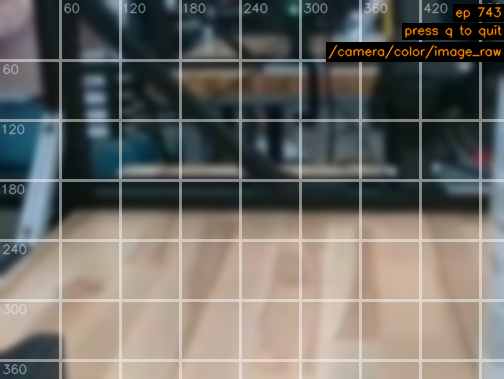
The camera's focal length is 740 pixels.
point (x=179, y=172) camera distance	92.4cm
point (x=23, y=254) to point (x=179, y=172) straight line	27.4cm
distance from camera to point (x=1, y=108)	228.7cm
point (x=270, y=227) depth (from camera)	73.7cm
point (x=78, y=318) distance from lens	55.4cm
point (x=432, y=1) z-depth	58.1cm
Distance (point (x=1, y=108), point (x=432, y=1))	193.3cm
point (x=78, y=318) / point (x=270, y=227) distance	24.3cm
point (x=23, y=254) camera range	69.4cm
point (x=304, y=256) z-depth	65.9cm
